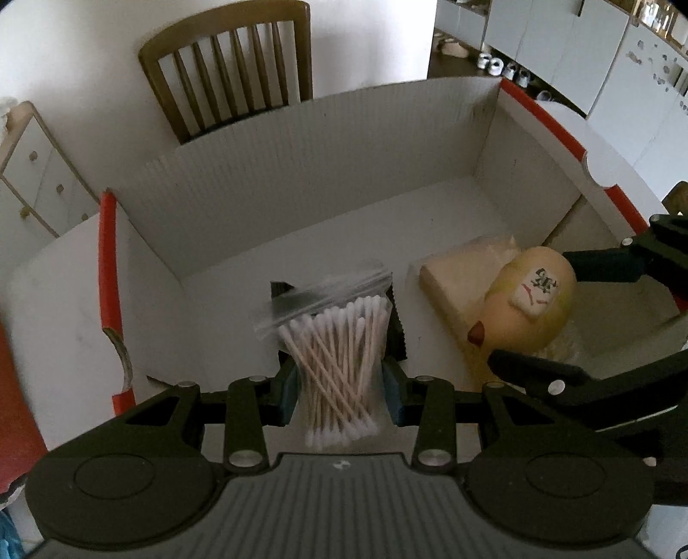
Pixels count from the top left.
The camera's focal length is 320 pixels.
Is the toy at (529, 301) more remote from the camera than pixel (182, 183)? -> No
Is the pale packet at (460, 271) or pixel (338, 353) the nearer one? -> Pixel (338, 353)
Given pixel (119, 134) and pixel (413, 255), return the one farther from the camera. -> Pixel (119, 134)
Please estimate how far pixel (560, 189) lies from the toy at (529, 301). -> 10.7 cm
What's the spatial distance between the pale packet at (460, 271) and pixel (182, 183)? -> 17.9 cm
